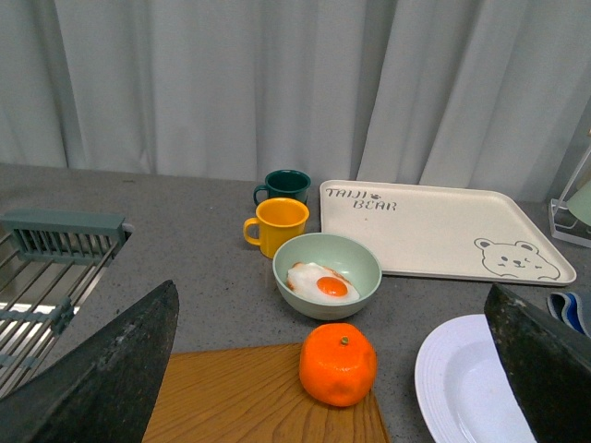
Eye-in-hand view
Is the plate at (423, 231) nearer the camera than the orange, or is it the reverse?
Of the two, the plate at (423, 231) and the orange, the one nearest the camera is the orange.
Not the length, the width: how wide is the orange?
From the image, the width of the orange is estimated at 69 millimetres.
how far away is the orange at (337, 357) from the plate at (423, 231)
Measured in 3D, the distance from the plate at (423, 231) to the orange at (337, 357) is 366 millimetres.
